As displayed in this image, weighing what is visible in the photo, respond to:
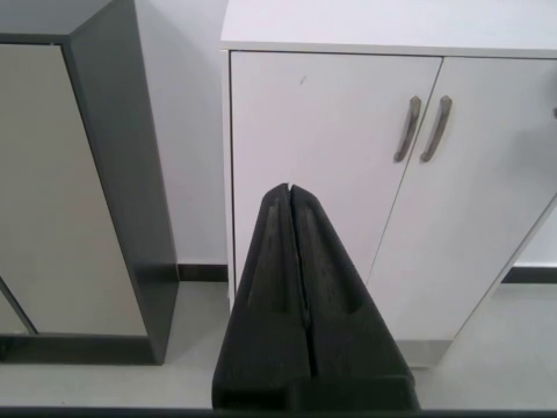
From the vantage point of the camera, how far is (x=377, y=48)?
0.486 m

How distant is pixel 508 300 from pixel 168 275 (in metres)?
1.063

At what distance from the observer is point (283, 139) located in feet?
1.852

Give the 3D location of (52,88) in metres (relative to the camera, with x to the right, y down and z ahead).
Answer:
(-0.301, -0.160, 0.496)

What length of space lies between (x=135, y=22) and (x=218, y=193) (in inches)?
17.65

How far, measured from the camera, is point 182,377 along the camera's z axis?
1.020 meters

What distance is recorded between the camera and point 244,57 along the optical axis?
1.576ft

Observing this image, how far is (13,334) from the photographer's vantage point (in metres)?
0.901

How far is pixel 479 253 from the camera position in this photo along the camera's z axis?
75.5 cm

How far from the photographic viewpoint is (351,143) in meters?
0.577

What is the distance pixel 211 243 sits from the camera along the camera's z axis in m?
1.152

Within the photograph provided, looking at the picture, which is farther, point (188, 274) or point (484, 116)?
point (188, 274)

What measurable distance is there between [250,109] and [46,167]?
333 millimetres

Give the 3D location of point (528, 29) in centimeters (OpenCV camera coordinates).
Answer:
(34.4, -24.8, 55.2)

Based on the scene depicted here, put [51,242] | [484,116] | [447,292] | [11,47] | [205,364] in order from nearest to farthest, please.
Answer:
[11,47], [484,116], [51,242], [447,292], [205,364]

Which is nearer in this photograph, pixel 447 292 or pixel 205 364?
pixel 447 292

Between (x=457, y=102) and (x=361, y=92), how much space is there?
13.6 cm

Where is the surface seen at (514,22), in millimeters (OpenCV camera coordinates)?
(341, -270, 577)

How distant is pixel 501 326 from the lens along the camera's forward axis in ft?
3.906

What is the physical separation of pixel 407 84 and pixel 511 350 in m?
0.981

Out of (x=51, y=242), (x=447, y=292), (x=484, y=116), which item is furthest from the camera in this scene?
(x=447, y=292)

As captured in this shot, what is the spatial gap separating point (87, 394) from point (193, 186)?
1.999 feet

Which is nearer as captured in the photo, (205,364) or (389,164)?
(389,164)
